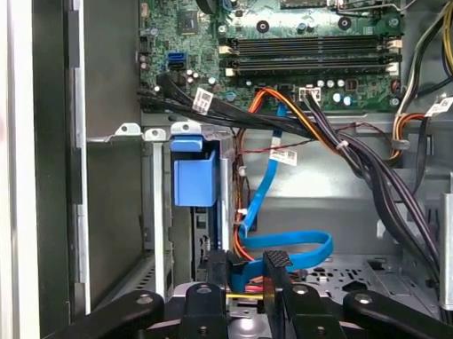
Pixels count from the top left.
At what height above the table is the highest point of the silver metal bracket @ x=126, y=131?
162 mm
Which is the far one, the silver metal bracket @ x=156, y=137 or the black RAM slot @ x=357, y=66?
the black RAM slot
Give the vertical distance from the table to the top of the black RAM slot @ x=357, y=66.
52 mm
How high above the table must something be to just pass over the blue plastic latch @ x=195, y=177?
166 mm
